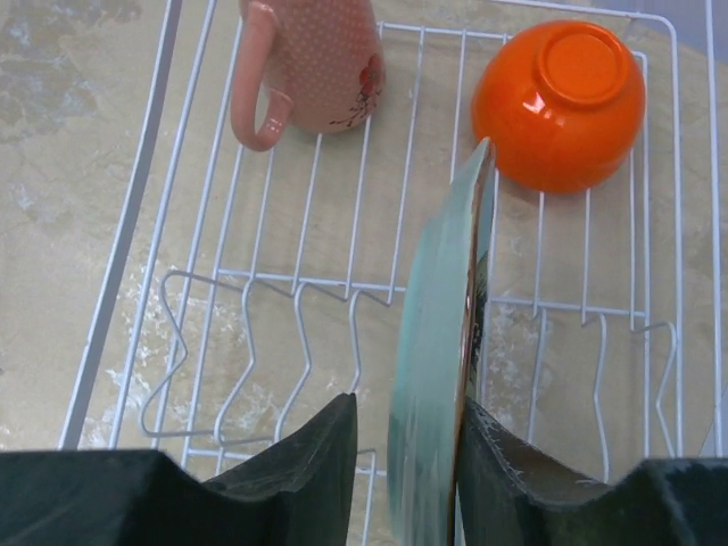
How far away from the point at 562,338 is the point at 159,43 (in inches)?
14.25

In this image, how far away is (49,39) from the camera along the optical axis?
396 mm

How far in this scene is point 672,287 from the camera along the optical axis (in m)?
0.32

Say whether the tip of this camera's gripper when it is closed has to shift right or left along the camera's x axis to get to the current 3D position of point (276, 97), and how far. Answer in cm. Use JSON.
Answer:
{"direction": "left", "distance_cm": 6.1}

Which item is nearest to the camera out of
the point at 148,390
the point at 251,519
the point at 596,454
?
the point at 251,519

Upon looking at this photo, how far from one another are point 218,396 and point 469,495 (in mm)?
241

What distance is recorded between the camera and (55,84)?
1.269 feet

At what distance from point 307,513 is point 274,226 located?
0.28m

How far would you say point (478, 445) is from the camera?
10.2cm

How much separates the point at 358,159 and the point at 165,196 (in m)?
0.14

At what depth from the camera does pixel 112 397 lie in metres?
0.33

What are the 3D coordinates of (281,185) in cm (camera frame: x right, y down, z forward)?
(-5.7, -6.1, 35.4)

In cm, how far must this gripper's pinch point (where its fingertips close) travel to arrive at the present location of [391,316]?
18.1

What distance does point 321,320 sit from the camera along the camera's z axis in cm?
33.0

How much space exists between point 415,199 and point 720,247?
8.60 inches

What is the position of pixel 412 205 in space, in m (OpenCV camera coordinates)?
(0.034, -0.047, 0.342)

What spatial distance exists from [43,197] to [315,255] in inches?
7.77

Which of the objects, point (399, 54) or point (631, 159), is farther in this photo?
point (399, 54)

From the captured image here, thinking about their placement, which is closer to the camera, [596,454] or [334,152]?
[596,454]

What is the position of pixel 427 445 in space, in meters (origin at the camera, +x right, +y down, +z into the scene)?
(0.016, 0.044, 0.123)

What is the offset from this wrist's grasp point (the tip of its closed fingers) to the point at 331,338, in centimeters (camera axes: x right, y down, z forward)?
(-3.3, 0.5, 18.2)

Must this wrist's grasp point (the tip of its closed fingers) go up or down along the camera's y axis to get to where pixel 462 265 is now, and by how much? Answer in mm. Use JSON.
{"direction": "up", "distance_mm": 40}

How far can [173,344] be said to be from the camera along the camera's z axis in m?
0.34

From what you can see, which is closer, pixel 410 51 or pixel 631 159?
pixel 631 159

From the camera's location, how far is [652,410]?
0.30 meters

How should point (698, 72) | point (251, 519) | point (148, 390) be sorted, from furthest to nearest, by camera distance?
point (698, 72) → point (148, 390) → point (251, 519)

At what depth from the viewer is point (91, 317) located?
0.34m
